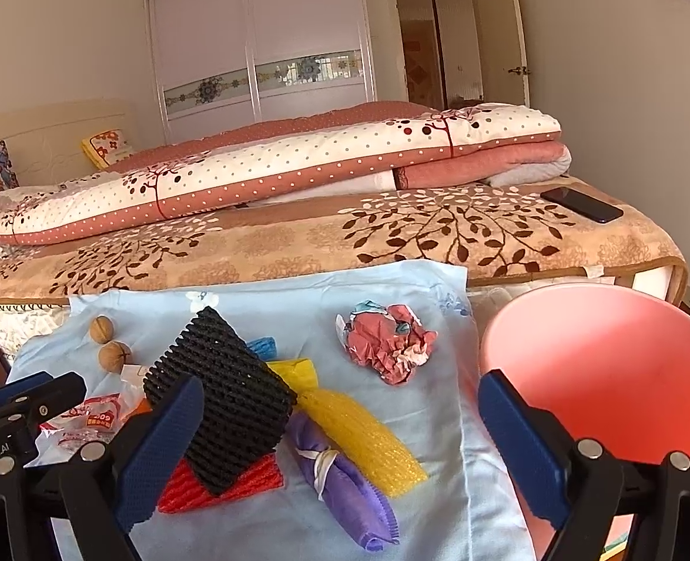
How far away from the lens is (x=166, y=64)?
231.1 cm

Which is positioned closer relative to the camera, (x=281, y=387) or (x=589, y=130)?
(x=281, y=387)

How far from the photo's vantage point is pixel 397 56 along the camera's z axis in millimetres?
2696

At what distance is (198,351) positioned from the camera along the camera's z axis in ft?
0.692

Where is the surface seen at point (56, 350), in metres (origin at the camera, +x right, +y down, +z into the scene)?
(-0.362, 0.089, 0.341)

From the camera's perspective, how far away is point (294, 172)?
65.7cm

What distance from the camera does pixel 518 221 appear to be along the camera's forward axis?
1.625 ft

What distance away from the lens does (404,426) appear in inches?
9.31

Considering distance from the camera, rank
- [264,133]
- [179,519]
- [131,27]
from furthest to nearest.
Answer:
[131,27]
[264,133]
[179,519]

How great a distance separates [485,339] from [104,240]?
81.5 cm

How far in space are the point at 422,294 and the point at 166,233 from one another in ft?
1.751

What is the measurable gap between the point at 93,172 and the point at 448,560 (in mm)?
2265

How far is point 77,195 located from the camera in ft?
2.459

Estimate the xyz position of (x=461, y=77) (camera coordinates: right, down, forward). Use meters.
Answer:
(1.152, -1.997, 3.051)

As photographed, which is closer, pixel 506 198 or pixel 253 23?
pixel 506 198

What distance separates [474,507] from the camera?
0.526 ft

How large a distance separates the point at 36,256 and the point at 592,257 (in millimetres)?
1210

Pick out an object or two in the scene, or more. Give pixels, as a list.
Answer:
- black foam net [220,407]
- red foam net [253,480]
